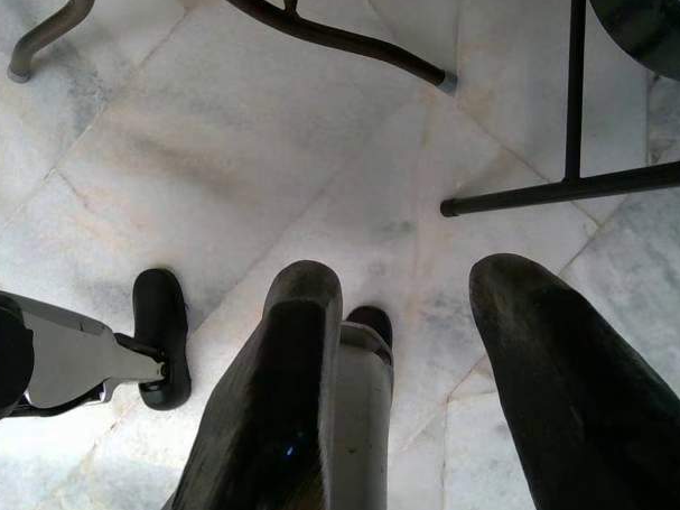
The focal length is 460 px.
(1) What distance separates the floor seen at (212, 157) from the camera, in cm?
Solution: About 64.7 centimetres from the camera.
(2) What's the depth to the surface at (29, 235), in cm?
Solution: 66.6 centimetres.
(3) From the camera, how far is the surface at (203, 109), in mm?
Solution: The camera is 648 millimetres from the surface at (203, 109).
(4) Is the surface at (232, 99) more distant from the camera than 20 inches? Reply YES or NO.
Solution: YES
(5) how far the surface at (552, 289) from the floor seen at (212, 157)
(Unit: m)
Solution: I'd say 0.627 metres.
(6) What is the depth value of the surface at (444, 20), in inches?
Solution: Depth: 24.9 inches.
